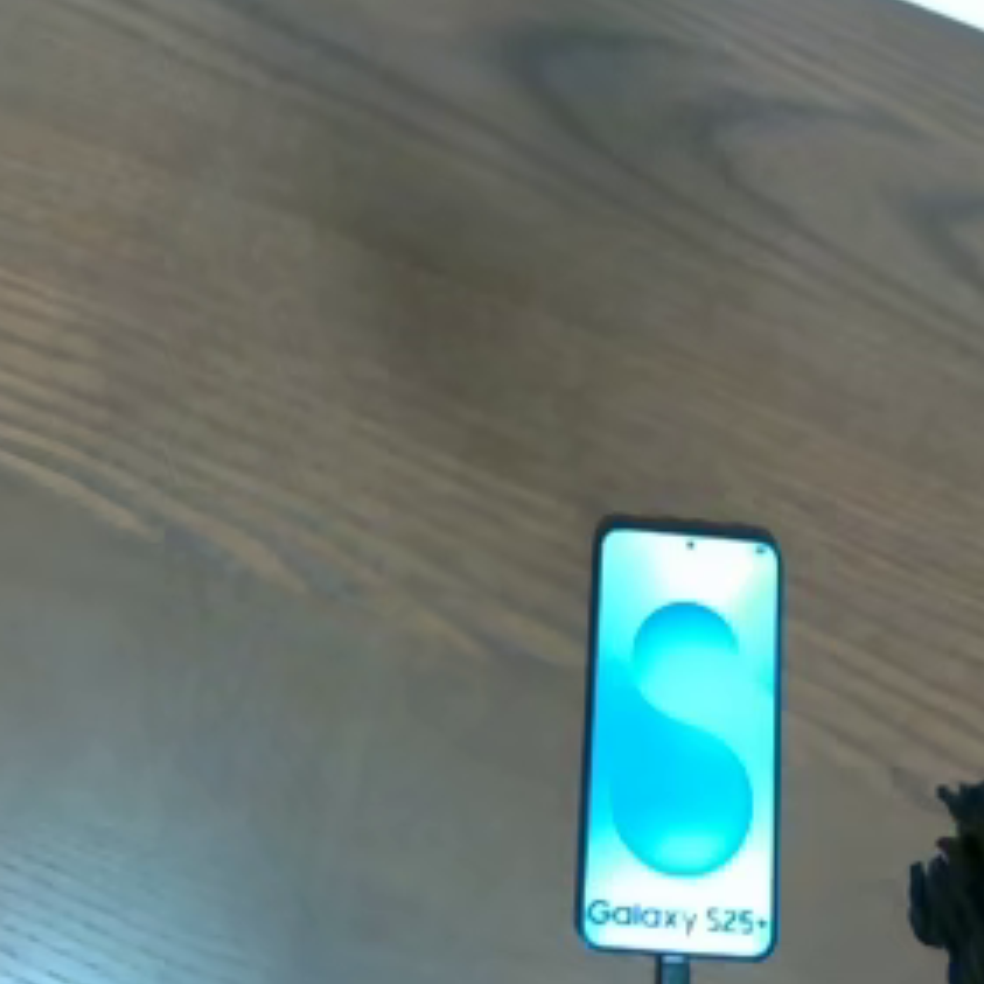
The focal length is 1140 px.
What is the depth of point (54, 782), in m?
0.414
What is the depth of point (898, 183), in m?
0.504
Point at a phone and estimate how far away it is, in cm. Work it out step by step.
Position in the image: (688, 579)
Opposite edges: (674, 955), (691, 525)
Size in the image = √((691 − 674)² + (955 − 525)²) = 430 px
Actual size ≈ 16.1 cm
Depth = focal length × actual size / size in the image = 1140 × 16.1 / 430 = 42.7 cm
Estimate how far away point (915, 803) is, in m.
0.445
